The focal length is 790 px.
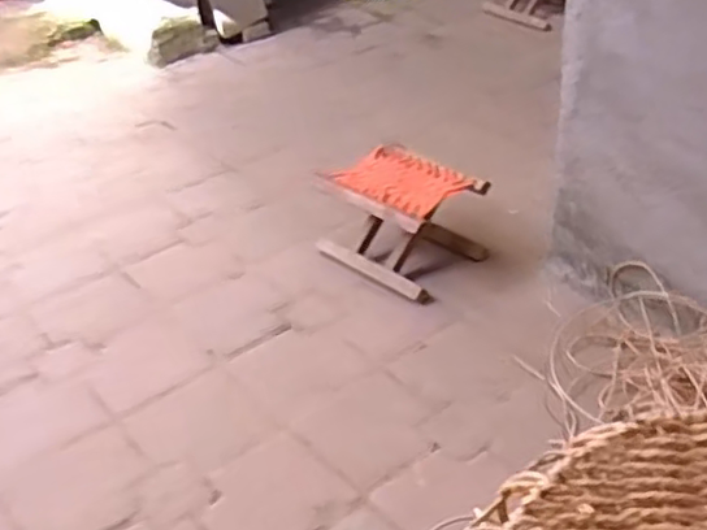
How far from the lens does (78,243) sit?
178.5cm

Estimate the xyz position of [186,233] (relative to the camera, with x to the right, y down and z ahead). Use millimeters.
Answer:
(-378, -72, 1824)

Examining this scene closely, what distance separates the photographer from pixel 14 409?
137.2 cm

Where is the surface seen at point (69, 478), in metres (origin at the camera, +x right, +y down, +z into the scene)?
(-0.434, 0.328, 1.229)

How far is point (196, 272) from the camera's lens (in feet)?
5.612

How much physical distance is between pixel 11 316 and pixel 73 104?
47.09 inches

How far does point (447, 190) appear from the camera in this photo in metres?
1.565

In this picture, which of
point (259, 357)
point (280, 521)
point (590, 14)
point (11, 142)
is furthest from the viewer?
point (11, 142)

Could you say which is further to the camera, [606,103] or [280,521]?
[606,103]

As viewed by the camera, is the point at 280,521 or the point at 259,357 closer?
the point at 280,521

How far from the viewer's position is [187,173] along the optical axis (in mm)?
2186

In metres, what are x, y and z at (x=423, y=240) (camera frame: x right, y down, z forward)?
(0.153, -0.052, 1.728)

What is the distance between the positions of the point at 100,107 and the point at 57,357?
4.105 feet

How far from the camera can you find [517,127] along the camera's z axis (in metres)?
2.350

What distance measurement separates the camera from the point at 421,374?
4.593 ft

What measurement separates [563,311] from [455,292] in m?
0.224

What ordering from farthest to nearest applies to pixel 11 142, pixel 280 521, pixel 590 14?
pixel 11 142 > pixel 590 14 > pixel 280 521

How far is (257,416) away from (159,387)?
0.711 ft

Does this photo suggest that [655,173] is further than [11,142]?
No

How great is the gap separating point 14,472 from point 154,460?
0.219 m

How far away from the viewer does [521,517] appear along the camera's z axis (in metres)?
0.393

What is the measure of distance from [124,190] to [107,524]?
99.3 centimetres

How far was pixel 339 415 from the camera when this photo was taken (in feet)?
4.261
